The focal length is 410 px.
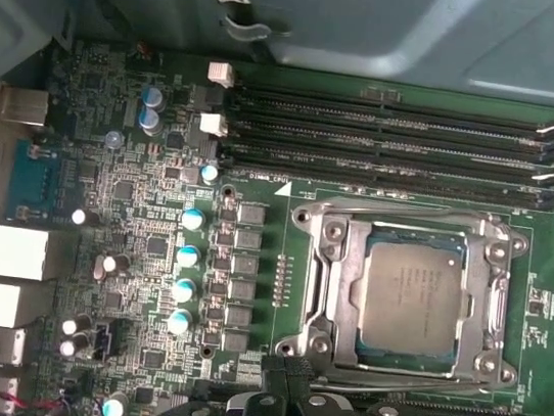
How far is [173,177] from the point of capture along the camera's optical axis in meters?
0.169

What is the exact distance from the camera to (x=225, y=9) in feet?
0.472

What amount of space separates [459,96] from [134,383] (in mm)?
187

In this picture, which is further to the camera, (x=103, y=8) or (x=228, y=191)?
(x=228, y=191)

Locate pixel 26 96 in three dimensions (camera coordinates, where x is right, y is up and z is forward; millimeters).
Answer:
(-91, 40, 141)

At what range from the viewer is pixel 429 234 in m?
0.174

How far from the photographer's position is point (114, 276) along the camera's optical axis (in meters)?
0.164

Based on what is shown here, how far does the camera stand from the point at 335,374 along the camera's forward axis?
0.167 metres

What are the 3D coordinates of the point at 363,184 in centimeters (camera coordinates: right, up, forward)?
(3.7, 1.0, 17.5)

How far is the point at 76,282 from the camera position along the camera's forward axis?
0.534 feet

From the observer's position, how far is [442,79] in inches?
6.93

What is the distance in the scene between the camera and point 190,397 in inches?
6.30

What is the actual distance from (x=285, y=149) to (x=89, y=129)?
84 millimetres

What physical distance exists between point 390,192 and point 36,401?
6.59 inches

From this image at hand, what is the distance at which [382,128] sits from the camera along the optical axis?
0.578 ft

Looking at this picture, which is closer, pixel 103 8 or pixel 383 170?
pixel 103 8

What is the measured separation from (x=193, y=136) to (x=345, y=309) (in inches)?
3.72

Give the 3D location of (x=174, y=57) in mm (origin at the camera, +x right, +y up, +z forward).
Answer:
(-45, 65, 174)

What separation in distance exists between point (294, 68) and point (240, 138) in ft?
0.134

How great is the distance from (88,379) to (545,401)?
19.5cm

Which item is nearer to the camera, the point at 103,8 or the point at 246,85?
the point at 103,8
